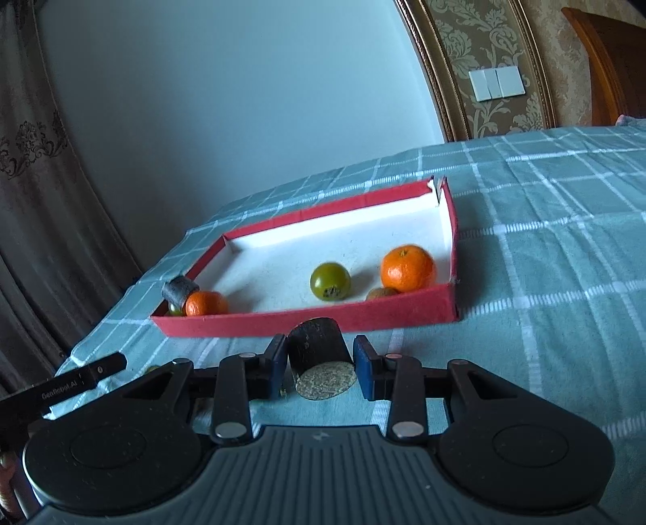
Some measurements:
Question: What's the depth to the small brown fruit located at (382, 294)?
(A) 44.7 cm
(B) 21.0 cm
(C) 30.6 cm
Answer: (B)

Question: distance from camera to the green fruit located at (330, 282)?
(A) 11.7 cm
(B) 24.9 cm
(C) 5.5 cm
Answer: (B)

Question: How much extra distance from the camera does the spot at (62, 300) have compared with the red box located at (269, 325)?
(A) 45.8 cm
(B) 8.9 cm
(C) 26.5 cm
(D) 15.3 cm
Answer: (A)

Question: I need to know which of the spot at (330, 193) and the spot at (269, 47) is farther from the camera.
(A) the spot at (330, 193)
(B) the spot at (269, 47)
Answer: (B)

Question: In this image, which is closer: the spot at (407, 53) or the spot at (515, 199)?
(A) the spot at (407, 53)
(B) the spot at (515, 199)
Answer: (B)

